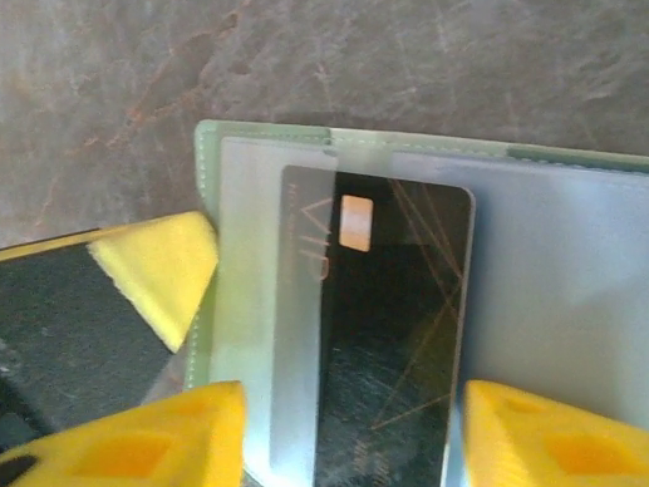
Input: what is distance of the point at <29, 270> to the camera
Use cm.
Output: 11.5 centimeters
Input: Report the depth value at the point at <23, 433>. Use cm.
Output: 12.0 centimeters
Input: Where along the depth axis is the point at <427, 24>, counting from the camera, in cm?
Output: 9.8 centimeters
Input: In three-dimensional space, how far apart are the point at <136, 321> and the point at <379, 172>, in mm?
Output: 72 millimeters
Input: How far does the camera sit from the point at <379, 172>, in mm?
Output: 104 millimeters
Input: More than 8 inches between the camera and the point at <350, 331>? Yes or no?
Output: no
